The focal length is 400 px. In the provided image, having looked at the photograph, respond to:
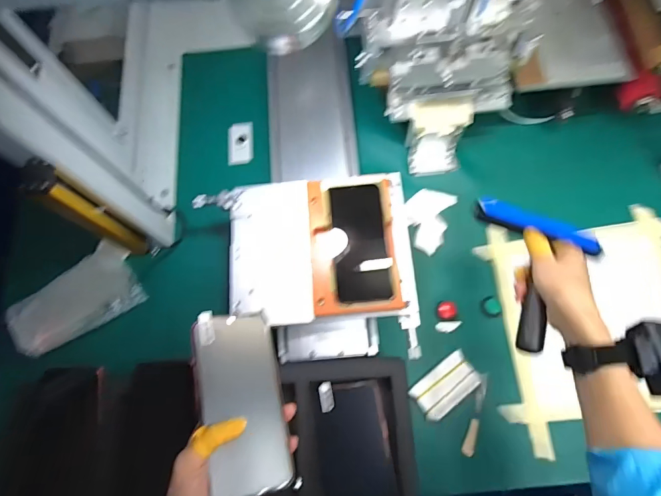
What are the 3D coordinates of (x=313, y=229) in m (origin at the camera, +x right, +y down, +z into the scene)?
(-0.022, -0.024, 0.525)

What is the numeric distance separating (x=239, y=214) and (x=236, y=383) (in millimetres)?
254

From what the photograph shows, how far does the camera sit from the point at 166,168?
703 millimetres

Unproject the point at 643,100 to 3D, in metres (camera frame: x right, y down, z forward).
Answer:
(0.485, -0.229, 0.620)

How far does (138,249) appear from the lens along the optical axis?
519 millimetres

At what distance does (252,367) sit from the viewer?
0.39 metres

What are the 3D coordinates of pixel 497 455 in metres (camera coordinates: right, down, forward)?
(0.229, 0.286, 0.550)

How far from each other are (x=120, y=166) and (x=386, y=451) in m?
0.51

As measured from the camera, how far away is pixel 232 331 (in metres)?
0.40

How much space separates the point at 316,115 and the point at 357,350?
0.37m

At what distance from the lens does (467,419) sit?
56.2cm

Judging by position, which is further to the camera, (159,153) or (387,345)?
(159,153)

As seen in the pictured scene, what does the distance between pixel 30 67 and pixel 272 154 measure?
311 millimetres

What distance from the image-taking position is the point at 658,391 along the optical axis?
0.37 metres

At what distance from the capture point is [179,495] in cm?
32.1

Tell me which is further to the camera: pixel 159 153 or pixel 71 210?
pixel 159 153

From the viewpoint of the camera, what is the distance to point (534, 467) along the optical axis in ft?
1.79

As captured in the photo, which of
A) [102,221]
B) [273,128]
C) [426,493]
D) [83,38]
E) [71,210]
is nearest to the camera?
[71,210]

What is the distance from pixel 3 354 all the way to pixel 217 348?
0.43 meters

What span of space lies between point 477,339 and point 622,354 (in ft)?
0.76

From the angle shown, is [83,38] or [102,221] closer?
[102,221]

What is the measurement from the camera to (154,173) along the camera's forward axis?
0.66 meters

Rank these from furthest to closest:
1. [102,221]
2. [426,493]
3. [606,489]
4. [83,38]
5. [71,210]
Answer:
1. [83,38]
2. [426,493]
3. [102,221]
4. [71,210]
5. [606,489]
